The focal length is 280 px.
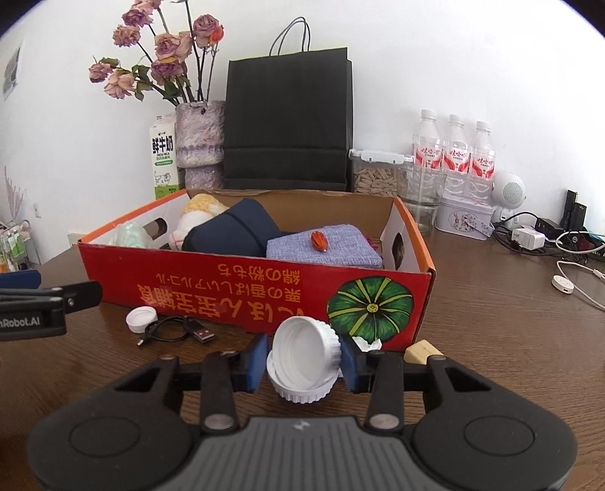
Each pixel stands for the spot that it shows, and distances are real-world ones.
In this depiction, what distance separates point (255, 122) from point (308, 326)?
1.594ft

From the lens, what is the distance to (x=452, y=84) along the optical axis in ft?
1.430

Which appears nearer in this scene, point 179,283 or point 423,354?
point 423,354

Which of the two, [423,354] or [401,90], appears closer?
[423,354]

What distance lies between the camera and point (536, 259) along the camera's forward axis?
372 mm

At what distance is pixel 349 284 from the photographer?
0.180 metres

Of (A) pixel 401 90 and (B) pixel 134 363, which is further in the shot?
(A) pixel 401 90

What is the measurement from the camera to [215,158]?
55.0cm

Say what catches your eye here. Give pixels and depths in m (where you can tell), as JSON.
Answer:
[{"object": "small wooden block", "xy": [422, 351]}, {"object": "navy pouch", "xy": [235, 230], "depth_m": 0.257}, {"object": "blue knitted cloth", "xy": [325, 246], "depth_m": 0.248}, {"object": "black USB cable", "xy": [178, 331]}, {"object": "red cardboard box", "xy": [242, 298], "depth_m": 0.204}]

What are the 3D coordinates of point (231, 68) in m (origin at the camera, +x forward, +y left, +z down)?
(0.452, 0.148, -0.422)

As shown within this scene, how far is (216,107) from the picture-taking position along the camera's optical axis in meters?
0.504

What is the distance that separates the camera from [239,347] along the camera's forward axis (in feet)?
0.684

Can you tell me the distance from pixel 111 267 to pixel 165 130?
19.51 inches

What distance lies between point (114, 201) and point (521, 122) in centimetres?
121.8

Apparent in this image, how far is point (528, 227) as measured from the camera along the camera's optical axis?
495 millimetres

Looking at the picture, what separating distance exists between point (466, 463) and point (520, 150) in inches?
27.32

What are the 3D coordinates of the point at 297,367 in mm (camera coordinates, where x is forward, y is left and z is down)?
(136, 3, 48)

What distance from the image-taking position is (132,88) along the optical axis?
0.428 meters
